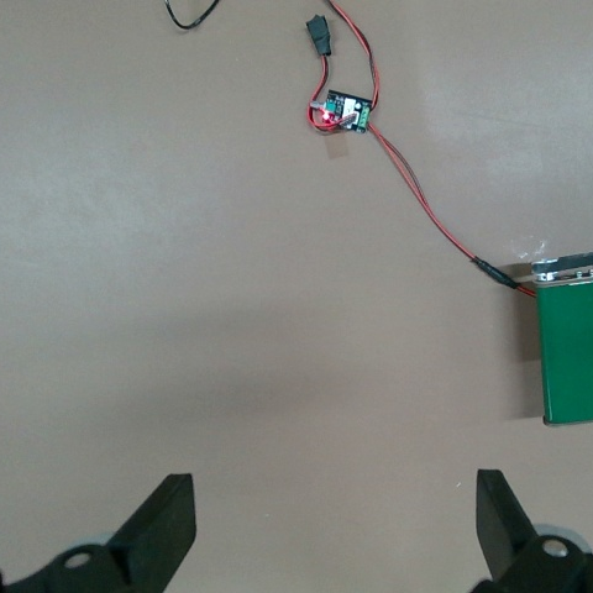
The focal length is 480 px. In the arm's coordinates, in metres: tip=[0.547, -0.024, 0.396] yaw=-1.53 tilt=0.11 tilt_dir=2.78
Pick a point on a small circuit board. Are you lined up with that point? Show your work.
Small circuit board: at (341, 104)
Where the gripper would land: (374, 290)
Error right in the image ≈ -0.033 m
Error up in the image ≈ 0.206 m
Image right, in the arm's axes = (cos(yaw), sin(yaw)) = (cos(-1.53), sin(-1.53)) = (0.041, -0.999)
Image up, in the arm's axes = (-sin(yaw), cos(yaw)) = (0.999, 0.041)
Move = error right × image right + error up × image up = -0.033 × (0.041, -0.999) + 0.206 × (0.999, 0.041) = (0.204, 0.041) m
Goal = tip + move = (0.547, -0.024) + (0.204, 0.041) = (0.751, 0.017) m
Distance to move = √(0.204² + 0.041²) = 0.208 m
Lined up (within 0.02 m)? 0.208 ≥ 0.02, so no
